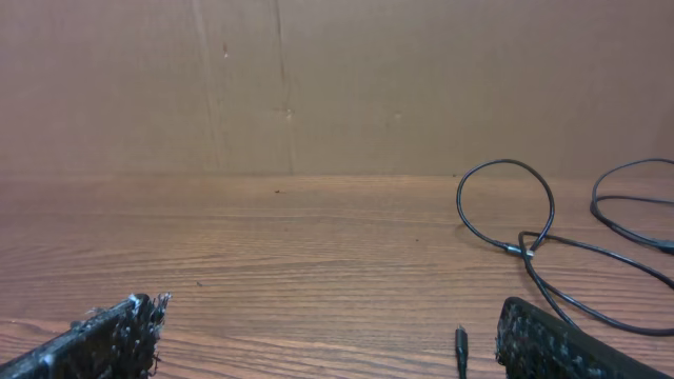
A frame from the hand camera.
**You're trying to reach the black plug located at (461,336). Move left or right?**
right

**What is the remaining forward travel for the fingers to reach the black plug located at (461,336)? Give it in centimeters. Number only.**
15.0

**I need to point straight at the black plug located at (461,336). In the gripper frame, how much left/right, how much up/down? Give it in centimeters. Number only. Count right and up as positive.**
(11.3, -17.6)

